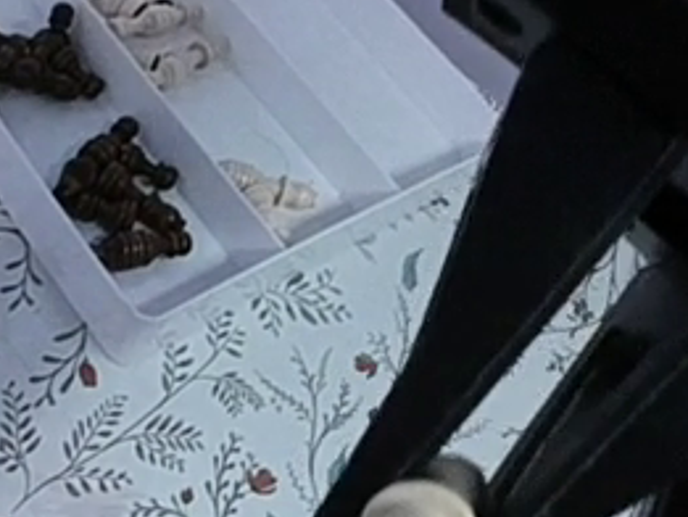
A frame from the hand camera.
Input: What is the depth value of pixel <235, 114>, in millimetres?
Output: 453
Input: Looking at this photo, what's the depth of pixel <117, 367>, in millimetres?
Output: 345
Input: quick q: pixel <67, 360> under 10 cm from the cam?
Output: no
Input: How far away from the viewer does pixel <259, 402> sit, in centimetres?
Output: 36.6
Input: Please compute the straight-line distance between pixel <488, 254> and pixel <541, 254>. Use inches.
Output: 0.3
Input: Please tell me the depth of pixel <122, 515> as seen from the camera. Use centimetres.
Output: 31.0
